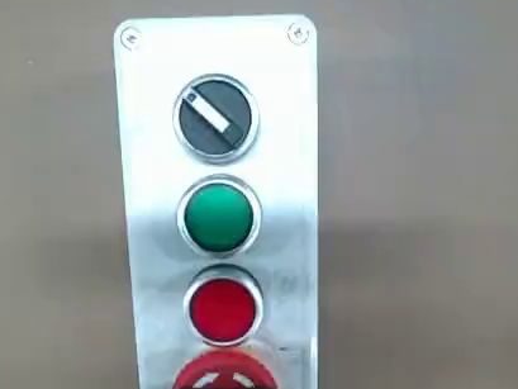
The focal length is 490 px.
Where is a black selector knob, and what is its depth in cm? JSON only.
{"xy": [217, 117], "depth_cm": 16.4}
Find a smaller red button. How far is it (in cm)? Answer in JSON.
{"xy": [224, 308], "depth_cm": 17.5}
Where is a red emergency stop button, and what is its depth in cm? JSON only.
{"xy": [224, 383], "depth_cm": 16.6}
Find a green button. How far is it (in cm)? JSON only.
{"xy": [219, 214], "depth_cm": 17.2}
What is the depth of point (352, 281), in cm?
25.4
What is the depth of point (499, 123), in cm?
23.8
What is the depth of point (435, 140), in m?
0.240
